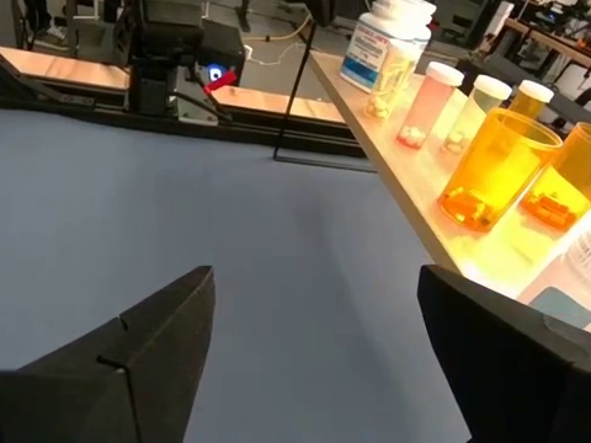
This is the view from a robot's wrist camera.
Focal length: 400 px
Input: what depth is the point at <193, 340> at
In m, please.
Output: 0.085
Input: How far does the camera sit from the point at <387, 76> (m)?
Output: 0.329
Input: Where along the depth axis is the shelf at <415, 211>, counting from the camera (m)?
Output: 0.250
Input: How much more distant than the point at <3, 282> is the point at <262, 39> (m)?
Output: 3.046
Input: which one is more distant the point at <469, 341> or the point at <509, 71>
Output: point at <509, 71>
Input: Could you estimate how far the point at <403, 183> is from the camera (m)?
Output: 0.267
